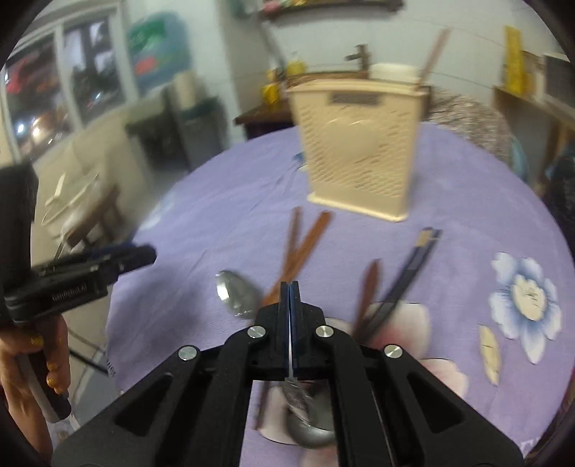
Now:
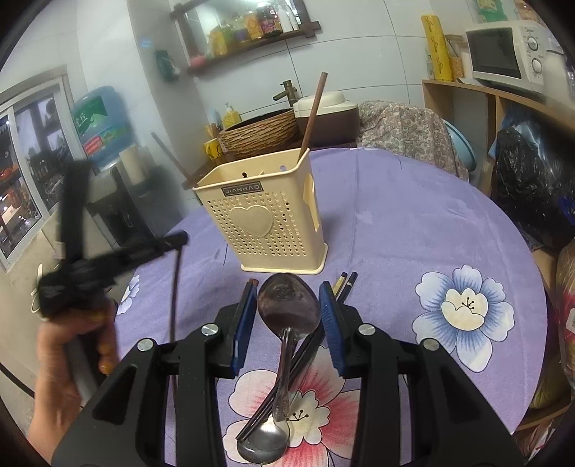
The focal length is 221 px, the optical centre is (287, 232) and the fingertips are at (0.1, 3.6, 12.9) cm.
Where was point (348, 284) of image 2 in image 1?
[433, 239]
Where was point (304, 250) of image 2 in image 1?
[397, 189]
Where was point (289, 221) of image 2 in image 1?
[393, 151]
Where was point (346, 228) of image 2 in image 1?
[427, 188]
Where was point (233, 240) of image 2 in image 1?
[313, 162]
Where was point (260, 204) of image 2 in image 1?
[367, 123]
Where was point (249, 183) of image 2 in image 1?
[366, 95]
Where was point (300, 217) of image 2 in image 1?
[407, 149]
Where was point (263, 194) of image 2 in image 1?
[376, 112]
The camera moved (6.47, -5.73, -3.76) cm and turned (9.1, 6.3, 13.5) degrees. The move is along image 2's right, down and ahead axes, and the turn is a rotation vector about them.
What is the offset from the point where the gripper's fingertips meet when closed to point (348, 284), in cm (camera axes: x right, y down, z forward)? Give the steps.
In image 1: (433, 239)
Lens distortion: too large to triangulate
Estimated depth ≈ 26.2 cm
Right of the camera ≈ 7.6 cm
Down from the camera ≈ 6.5 cm
Offset = (right, down, depth) - fingertips = (7.6, 6.5, 26.2) - (0.1, 3.6, 12.9) = (7.5, 2.9, 13.3) cm
Between the fingers? no
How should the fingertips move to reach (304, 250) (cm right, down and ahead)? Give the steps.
In image 1: (397, 189)
Lens distortion: too large to triangulate
Estimated depth ≈ 28.0 cm
Right of the camera = (x - centre x) × depth / focal length = (304 - 287) × 28.0 / 221 = 2.2 cm
Down from the camera = (y - centre y) × depth / focal length = (250 - 232) × 28.0 / 221 = 2.3 cm
Offset = (right, down, depth) - fingertips = (2.2, 2.3, 28.0) - (0.1, 3.6, 12.9) = (2.1, -1.3, 15.1) cm
Between the fingers? no
